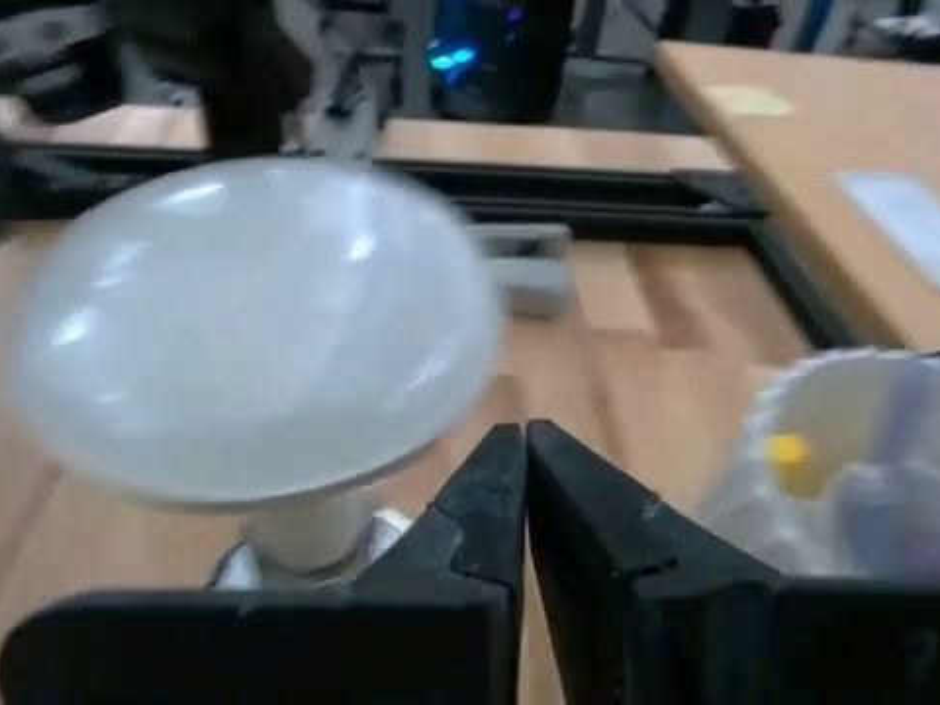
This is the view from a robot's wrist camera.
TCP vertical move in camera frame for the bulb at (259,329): Up
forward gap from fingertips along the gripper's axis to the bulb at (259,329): 18 mm
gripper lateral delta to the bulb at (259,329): 50 mm left
